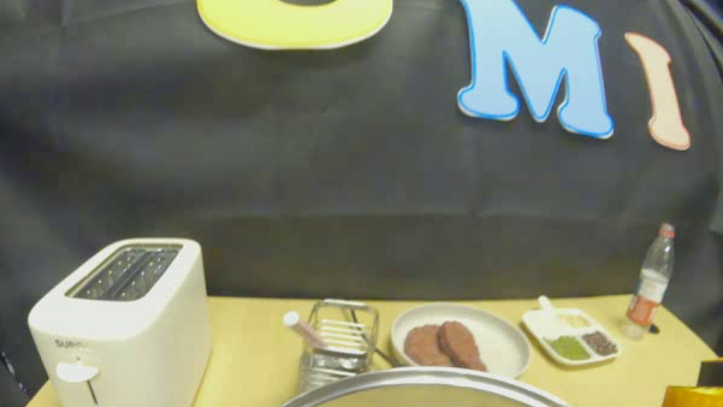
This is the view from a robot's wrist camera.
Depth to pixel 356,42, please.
56.0 centimetres

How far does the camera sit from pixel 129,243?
39.7 centimetres

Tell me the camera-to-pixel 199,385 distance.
34.9 centimetres

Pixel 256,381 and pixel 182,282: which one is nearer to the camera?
Pixel 182,282

